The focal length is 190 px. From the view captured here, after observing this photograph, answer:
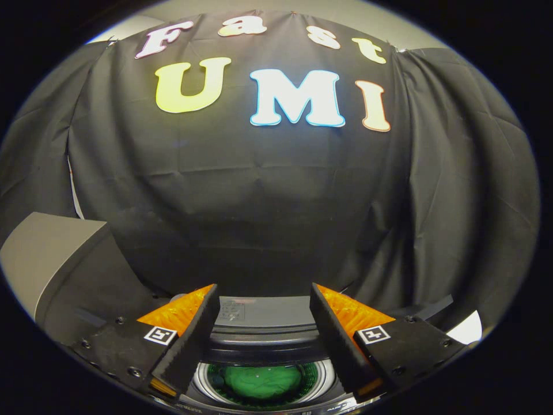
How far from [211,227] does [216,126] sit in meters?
0.466

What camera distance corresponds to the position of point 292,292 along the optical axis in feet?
3.146

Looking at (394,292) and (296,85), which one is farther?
(394,292)

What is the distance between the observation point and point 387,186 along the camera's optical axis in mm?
803

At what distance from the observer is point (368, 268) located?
3.033 feet

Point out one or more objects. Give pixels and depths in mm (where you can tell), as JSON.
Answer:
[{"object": "green garment", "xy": [263, 381]}, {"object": "washing machine", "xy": [263, 323]}, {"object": "black cloth wall", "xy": [252, 219], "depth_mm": 763}, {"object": "raised lid", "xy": [62, 265]}]

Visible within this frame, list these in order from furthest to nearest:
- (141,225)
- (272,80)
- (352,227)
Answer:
1. (352,227)
2. (141,225)
3. (272,80)

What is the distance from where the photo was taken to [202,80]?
0.546 m

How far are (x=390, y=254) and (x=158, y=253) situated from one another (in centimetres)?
114.2

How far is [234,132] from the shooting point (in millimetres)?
647

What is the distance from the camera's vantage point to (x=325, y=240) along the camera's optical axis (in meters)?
0.863

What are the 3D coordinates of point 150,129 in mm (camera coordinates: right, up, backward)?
(-498, 365, -567)

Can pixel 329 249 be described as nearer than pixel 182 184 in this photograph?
No

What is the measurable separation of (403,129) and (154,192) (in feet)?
3.847

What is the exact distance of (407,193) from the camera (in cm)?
70.1

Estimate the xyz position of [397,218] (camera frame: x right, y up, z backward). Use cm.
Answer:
(60.0, -5.6, -79.3)

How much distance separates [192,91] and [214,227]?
26.11 inches

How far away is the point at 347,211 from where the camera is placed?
2.716 feet
